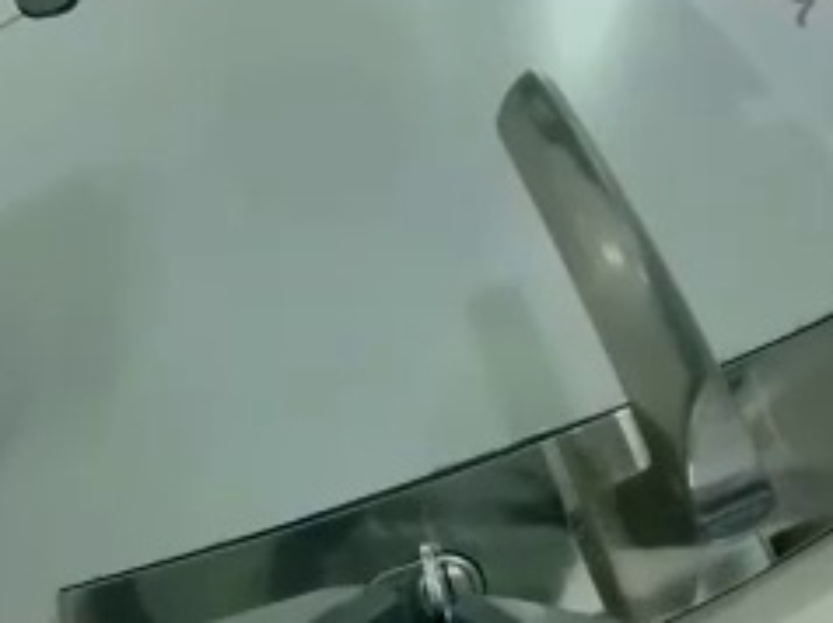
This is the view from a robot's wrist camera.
width of the handle	2.2 cm
